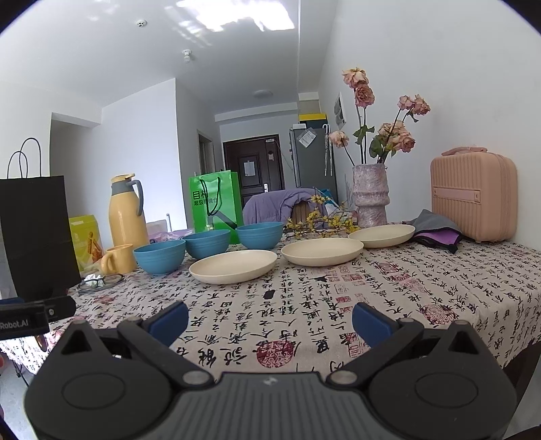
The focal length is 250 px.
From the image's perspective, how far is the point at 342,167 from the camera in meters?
2.777

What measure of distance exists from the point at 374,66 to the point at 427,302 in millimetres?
1565

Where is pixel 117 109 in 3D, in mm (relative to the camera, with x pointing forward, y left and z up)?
(2779, 2250, 1979)

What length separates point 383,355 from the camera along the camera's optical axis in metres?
0.063

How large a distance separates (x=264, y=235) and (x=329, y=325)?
44.2 cm

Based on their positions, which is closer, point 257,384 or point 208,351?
point 257,384

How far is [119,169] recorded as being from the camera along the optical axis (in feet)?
9.626

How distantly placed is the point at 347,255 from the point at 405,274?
0.130 metres

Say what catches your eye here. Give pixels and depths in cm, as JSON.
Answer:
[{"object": "round flush lamp", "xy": [263, 94], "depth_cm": 374.1}]

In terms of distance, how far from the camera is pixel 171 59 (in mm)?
2203

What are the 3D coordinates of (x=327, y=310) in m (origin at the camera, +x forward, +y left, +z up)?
(0.330, -0.076, -0.089)

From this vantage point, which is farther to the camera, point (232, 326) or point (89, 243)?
point (89, 243)

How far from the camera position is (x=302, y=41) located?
2.058 m

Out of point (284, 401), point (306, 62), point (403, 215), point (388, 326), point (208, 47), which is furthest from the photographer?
point (306, 62)

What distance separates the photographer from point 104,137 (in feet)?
9.393

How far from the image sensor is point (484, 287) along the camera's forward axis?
0.928 ft

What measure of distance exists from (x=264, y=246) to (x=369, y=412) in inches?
27.04

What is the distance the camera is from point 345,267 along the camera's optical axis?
0.485 m
